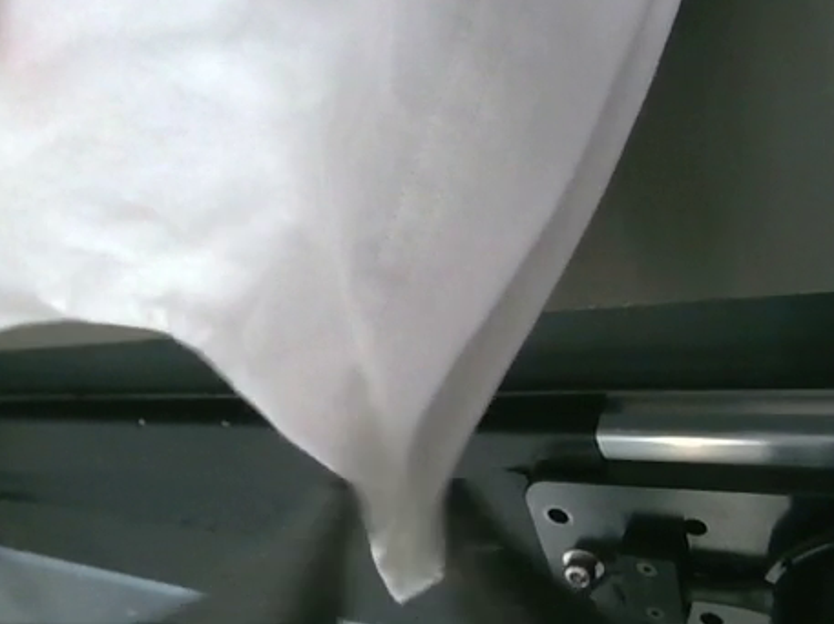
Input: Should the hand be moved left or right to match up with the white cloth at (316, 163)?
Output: For alignment with the white cloth at (316, 163), the direction of travel is left.
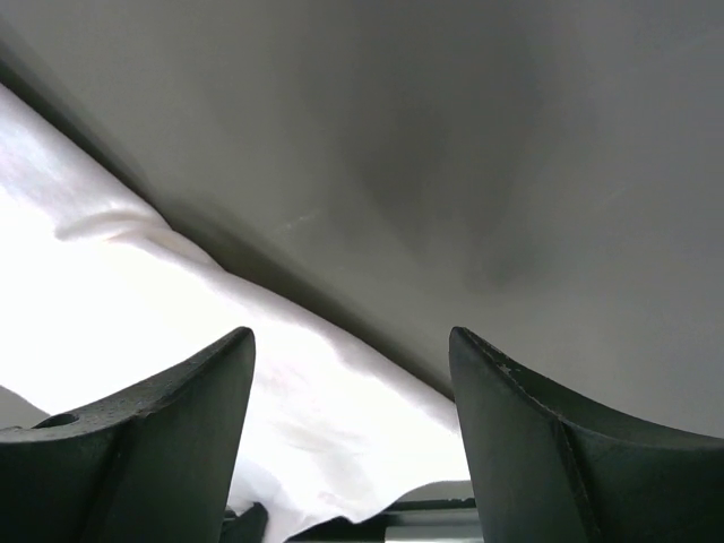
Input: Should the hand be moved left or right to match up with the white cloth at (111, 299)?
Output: For alignment with the white cloth at (111, 299), the direction of travel is left.
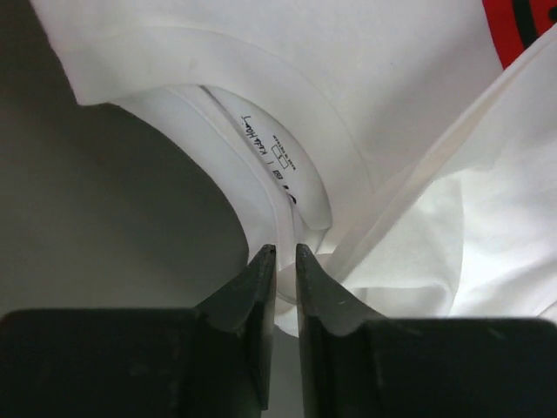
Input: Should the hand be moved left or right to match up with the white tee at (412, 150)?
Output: For alignment with the white tee at (412, 150), the direction of travel is right.
